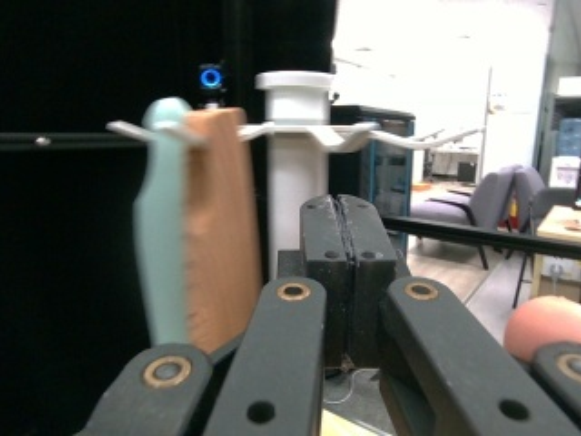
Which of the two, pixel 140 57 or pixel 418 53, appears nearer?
pixel 140 57

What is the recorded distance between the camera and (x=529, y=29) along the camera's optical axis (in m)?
3.851

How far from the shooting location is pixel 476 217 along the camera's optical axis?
9.841ft

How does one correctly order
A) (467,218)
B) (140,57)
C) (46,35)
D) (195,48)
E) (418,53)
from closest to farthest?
(46,35)
(140,57)
(195,48)
(467,218)
(418,53)

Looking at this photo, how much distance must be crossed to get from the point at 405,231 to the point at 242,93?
70.9 cm

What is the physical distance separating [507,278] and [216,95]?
248.8 centimetres

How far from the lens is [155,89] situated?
3.884ft

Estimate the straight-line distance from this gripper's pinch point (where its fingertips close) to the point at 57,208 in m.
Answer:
1.091

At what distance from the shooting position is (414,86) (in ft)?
15.036

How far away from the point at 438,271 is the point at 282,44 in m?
2.210

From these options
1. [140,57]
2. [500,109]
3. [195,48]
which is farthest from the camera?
[500,109]

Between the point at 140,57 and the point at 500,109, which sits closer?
the point at 140,57

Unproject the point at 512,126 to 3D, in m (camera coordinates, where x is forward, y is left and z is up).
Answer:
(3.979, -2.322, 0.958)

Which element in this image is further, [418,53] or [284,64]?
[418,53]

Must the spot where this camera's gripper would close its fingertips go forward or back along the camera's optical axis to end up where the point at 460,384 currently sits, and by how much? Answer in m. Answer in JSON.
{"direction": "back", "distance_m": 0.060}

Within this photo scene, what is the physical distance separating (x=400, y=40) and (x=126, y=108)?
4.261 metres

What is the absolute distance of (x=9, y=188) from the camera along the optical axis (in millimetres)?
940

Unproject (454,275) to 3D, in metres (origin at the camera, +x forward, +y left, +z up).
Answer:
(2.886, -1.230, -0.427)

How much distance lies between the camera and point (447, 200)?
120.39 inches

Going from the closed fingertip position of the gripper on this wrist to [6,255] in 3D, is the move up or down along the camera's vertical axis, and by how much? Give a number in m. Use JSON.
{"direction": "down", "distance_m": 0.081}

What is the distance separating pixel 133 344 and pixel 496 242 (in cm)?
109.7

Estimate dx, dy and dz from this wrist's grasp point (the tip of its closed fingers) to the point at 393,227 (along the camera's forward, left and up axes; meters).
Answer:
(1.031, -0.287, -0.023)

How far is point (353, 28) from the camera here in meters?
4.571

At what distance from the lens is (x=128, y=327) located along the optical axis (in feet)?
4.009

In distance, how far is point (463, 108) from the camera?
4.308 metres

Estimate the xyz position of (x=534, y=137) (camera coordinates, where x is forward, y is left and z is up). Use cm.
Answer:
(388.6, -249.9, 82.8)

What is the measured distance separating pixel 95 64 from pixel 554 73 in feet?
14.628
